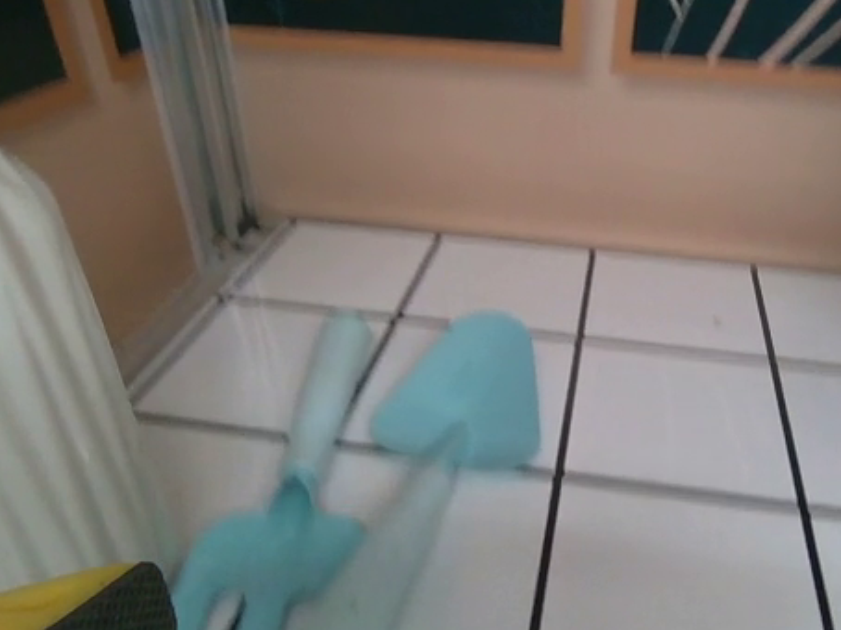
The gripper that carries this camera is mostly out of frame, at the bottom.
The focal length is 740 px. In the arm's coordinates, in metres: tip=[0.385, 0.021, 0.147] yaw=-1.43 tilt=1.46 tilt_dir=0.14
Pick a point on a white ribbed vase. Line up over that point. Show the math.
White ribbed vase: pixel (0, 404)
Spot straight below the gripper: below the picture
Offset right in the picture ≈ -0.122 m
Offset up in the picture ≈ 0.074 m
Picture right, in the arm's axes = (cos(yaw), sin(yaw)) = (cos(-1.43), sin(-1.43)) = (0.140, -0.990)
Picture up, in the arm's axes = (-sin(yaw), cos(yaw)) = (0.990, 0.140)
Move = offset right × picture right + offset up × picture up = -0.122 × (0.140, -0.990) + 0.074 × (0.990, 0.140) = (0.056, 0.131) m
Target = tip + move = (0.385, 0.021) + (0.056, 0.131) = (0.441, 0.152) m
Length of the move = √(0.056² + 0.131²) = 0.142 m
Lined up before moving (within 0.02 m)? 0.142 ≥ 0.02, so no
